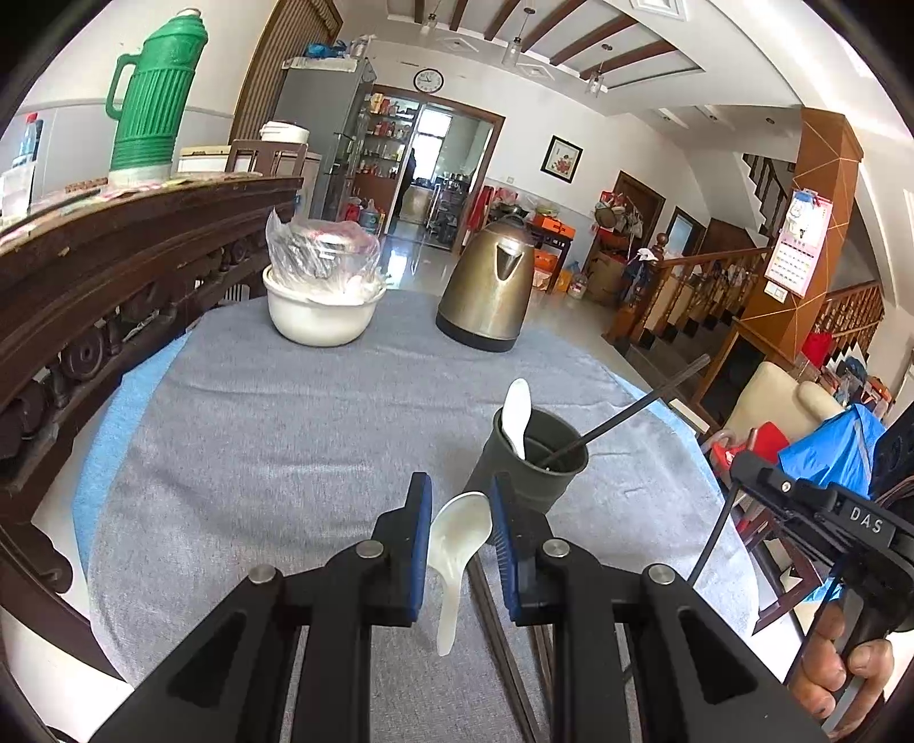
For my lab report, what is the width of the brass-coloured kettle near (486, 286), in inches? approx. 5.5 in
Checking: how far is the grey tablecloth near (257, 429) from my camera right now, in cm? approx. 30.3 cm
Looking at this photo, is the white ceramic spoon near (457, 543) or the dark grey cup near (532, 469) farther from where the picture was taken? the dark grey cup
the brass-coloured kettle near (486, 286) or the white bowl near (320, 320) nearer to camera the white bowl
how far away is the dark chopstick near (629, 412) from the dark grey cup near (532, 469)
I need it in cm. approx. 9.4 cm
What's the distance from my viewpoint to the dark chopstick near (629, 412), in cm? approx. 25.2 cm
